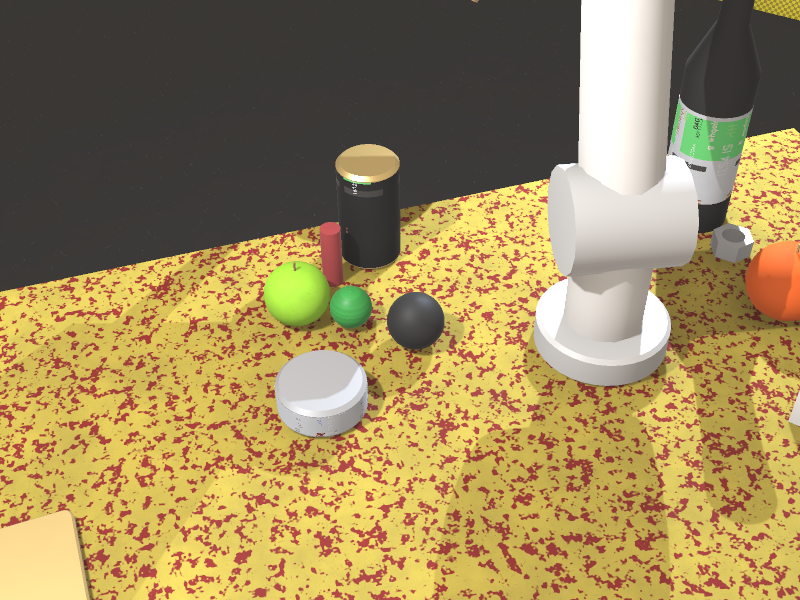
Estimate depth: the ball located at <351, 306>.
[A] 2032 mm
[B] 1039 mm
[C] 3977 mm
[B]
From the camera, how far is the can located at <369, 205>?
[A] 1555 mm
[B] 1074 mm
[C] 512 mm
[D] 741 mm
[B]
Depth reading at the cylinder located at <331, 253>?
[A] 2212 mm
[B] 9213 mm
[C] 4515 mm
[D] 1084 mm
[D]
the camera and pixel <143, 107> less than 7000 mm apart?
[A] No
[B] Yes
[B]
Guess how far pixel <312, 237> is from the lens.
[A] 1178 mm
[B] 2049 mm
[A]
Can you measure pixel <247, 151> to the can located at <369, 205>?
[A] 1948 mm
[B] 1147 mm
[A]
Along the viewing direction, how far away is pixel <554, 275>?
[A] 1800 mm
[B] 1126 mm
[B]
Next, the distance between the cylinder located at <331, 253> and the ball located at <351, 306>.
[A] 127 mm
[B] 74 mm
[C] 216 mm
[B]
